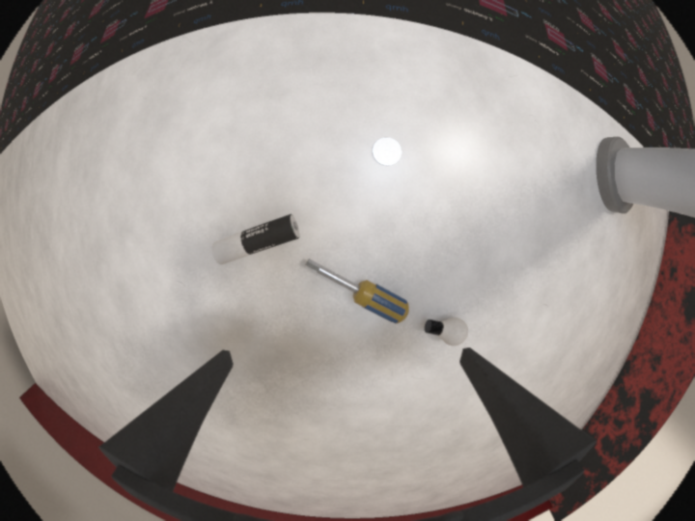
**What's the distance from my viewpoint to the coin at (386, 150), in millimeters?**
Depth: 161 mm.

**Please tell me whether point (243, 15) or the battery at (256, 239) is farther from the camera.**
It's point (243, 15).

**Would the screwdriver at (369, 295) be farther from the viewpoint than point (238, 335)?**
no

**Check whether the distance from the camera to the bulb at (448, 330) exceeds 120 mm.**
yes

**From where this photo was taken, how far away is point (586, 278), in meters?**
Depth: 0.193 m.

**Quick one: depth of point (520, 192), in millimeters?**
I'd say 170 mm.

